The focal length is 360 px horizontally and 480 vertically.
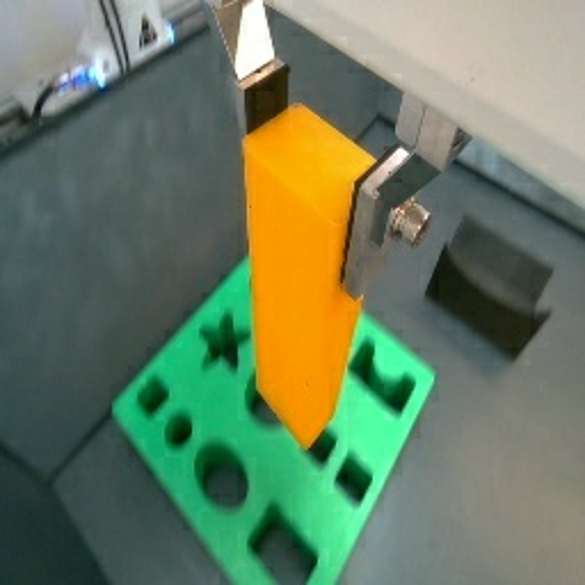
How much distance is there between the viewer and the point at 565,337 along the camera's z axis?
17.50 inches

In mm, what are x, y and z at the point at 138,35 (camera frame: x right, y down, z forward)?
(-226, -299, 544)

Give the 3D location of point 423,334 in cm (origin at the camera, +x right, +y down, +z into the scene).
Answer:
(17.2, 3.7, 44.5)

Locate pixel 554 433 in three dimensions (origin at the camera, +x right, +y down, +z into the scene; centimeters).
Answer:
(29.4, 11.3, 38.8)

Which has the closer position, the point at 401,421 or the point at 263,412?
the point at 401,421

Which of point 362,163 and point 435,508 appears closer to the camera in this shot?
point 362,163

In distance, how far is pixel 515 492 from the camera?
0.359 m

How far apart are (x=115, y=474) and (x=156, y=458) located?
7.6cm

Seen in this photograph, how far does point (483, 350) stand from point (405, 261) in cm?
13.1

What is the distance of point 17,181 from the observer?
1.117ft

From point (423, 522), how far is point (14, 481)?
38.2cm

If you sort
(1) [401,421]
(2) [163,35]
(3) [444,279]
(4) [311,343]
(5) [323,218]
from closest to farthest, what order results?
(5) [323,218], (4) [311,343], (1) [401,421], (3) [444,279], (2) [163,35]

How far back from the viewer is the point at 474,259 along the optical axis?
48.9 centimetres

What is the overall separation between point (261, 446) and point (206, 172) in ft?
0.874

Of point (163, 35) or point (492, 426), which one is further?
point (163, 35)

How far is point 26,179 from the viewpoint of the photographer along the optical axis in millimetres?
345

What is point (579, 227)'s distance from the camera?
1.715 ft

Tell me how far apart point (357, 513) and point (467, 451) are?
15.2cm

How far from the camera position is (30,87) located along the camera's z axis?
2.215 ft

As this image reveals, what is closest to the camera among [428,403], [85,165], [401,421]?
[401,421]

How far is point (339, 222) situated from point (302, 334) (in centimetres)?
5.8

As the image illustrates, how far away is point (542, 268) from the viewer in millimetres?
452

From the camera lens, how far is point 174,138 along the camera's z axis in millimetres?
431
